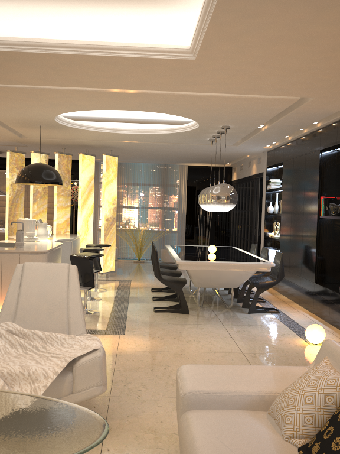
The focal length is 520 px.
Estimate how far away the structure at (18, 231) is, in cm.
681.8
